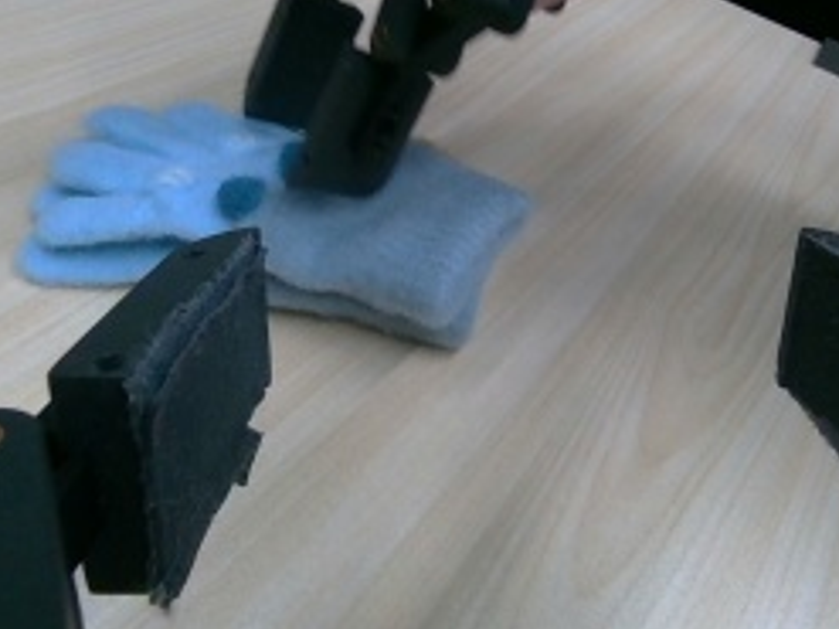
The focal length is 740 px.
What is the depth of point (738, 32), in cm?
43.9
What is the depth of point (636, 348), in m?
0.224
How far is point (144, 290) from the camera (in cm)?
8.2
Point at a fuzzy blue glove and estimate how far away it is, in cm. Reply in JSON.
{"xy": [168, 178], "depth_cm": 20.6}
